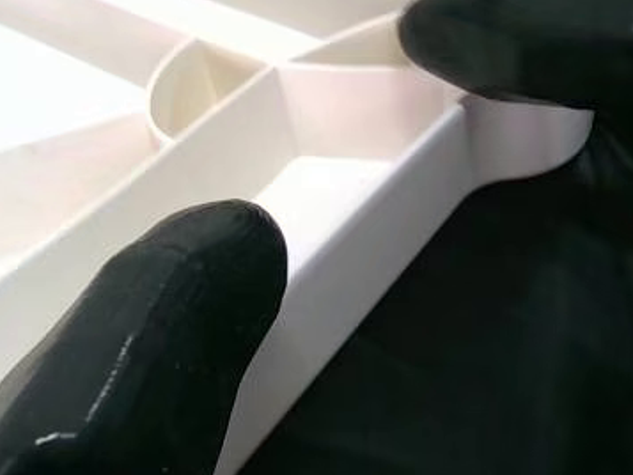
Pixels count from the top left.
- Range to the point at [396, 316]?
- Roughly 160mm.
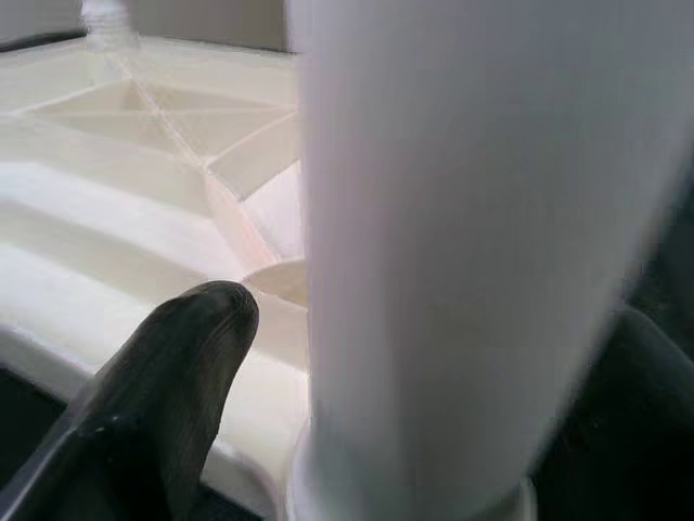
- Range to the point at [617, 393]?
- Roughly 62mm.
